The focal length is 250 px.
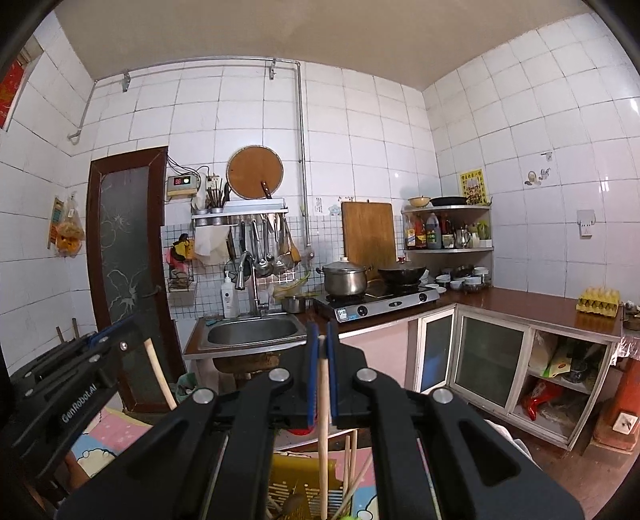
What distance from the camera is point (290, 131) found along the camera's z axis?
1558 mm

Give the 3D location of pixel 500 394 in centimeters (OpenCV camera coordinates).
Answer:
(105.4, 77.3, 100.5)

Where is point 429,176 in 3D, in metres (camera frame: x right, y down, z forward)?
(0.993, -0.790, 2.015)

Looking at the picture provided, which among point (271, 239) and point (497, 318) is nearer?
point (497, 318)

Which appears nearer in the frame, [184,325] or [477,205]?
[184,325]

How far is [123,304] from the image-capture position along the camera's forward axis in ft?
4.062

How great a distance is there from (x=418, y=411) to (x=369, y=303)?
1.213 metres

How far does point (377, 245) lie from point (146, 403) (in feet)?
7.088

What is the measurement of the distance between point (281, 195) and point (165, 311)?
107.1 cm

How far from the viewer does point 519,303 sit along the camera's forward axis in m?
1.125

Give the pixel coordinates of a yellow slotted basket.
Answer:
(296, 484)

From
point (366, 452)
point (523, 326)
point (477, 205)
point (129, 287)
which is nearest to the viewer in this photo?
point (366, 452)

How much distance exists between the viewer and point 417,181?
1966 millimetres

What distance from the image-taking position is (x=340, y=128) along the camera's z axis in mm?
1689

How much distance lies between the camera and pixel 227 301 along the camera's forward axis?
1.407 m

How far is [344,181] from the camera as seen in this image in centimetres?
171.6

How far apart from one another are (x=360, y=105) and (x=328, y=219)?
1055 millimetres

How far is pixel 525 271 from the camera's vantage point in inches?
52.41
